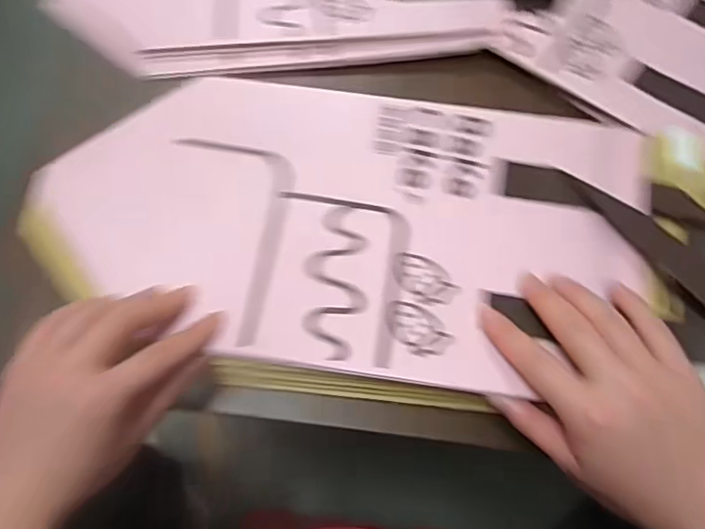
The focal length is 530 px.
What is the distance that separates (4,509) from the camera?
269 millimetres

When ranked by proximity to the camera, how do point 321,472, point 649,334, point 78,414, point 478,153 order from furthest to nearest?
point 321,472 > point 478,153 > point 649,334 > point 78,414

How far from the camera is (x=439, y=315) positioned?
352mm

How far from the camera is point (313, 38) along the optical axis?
0.498 m

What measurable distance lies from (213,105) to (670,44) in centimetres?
41.4

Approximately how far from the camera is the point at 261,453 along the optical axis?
0.912 m

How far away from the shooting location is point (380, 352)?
0.338 metres

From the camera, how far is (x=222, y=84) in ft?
1.330

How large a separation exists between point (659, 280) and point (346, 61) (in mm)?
315

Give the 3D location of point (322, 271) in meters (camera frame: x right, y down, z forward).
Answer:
(-0.021, 0.006, 0.361)

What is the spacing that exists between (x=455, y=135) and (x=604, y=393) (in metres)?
0.208

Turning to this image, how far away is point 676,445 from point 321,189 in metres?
0.264

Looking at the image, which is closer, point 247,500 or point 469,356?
point 469,356

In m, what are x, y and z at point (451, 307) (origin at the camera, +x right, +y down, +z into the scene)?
(0.065, 0.029, 0.354)

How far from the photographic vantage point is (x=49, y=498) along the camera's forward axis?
277 mm

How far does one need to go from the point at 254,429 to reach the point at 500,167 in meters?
0.697

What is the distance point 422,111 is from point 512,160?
75mm

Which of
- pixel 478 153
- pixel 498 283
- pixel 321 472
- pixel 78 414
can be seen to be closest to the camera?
pixel 78 414

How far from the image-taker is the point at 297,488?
0.891 metres

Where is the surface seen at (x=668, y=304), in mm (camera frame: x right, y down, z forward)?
(213, 28, 365)

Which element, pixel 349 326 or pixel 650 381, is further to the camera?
pixel 349 326

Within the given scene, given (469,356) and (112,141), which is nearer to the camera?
(469,356)

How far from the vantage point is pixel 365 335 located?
1.126 feet
